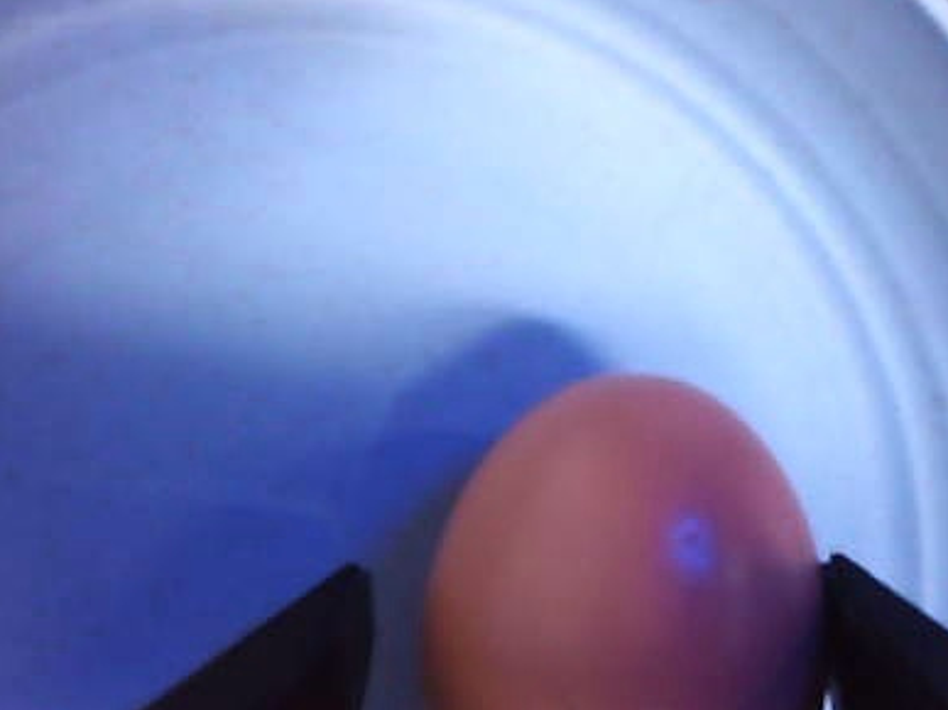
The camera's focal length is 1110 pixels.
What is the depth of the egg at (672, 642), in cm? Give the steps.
Physical size ~ 4.0 cm
Endpoints: (425, 642), (821, 642)
Size in the image = 821 - 425 = 396 px
Depth = focal length * physical size / size in the image = 1110 * 4.0 / 396 = 11.2 cm
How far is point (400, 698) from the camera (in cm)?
14.6
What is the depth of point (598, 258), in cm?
15.5
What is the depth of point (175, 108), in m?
0.140
